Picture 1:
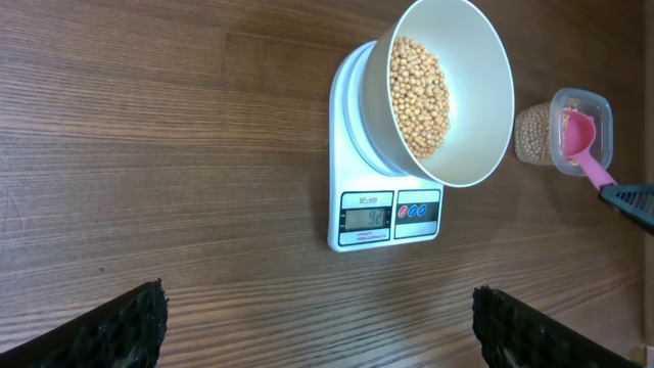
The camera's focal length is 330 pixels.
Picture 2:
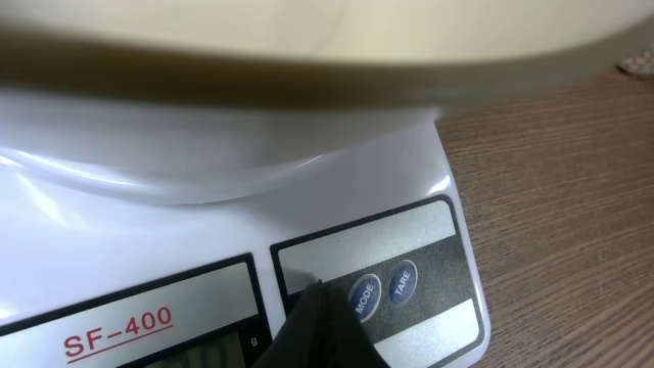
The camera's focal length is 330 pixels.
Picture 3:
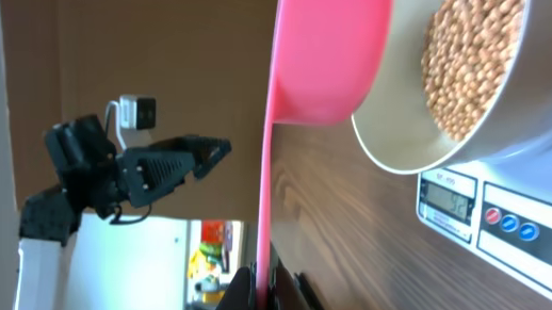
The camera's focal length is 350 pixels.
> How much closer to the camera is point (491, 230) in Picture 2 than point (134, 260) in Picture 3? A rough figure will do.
281 centimetres
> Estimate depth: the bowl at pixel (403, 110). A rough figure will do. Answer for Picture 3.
about 30 centimetres
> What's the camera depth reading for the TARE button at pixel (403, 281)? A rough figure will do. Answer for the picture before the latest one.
about 11 centimetres
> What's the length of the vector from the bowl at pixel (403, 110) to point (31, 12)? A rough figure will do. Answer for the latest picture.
about 99 centimetres
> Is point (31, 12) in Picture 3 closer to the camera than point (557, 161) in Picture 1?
nope
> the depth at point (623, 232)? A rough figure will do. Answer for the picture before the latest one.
about 18 centimetres
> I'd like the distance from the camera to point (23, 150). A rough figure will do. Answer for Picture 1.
about 22 centimetres
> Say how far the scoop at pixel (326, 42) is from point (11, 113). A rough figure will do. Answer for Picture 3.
about 111 centimetres
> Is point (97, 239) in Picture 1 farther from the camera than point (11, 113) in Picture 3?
nope
